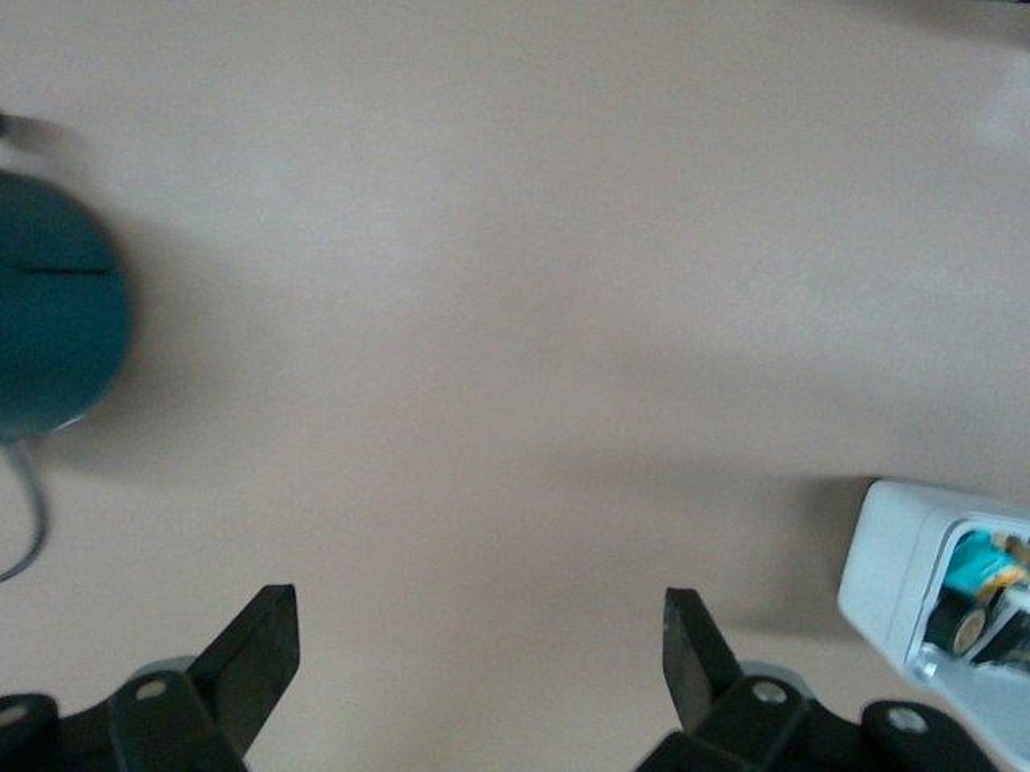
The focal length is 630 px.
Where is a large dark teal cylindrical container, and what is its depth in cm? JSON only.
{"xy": [50, 322], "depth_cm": 45.1}
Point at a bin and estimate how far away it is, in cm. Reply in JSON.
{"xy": [902, 546], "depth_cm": 52.4}
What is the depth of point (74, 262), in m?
0.484
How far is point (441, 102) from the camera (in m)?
0.531
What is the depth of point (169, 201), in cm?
54.0
